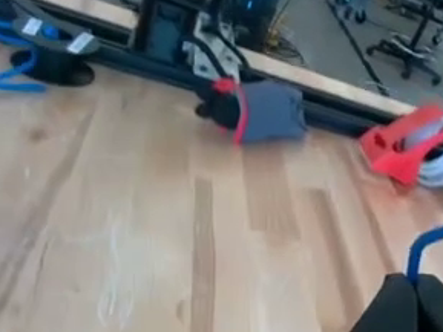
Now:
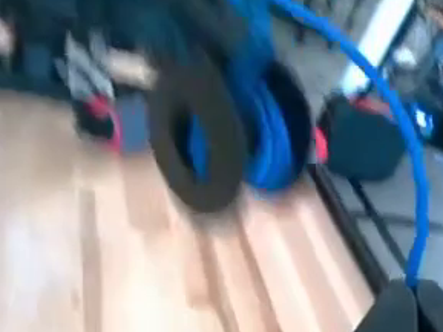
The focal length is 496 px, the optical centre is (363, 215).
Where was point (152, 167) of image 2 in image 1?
[279, 163]
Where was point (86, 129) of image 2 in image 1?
[209, 116]
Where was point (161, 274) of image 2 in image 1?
[288, 288]
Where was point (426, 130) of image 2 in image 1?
out of view
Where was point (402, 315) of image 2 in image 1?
on the gripper
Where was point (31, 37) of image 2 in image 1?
[158, 10]
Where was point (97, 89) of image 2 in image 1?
[222, 73]
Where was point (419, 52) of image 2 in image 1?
out of view
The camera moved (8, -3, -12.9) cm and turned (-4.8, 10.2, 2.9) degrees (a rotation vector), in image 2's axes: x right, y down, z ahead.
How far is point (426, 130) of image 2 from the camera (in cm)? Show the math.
Match in image 1: out of view, so can't triangulate
Estimated depth ≈ 352.3 cm
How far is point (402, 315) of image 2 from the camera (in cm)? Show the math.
Match in image 1: it moves with the camera, so can't triangulate
Estimated depth ≈ 8.1 cm
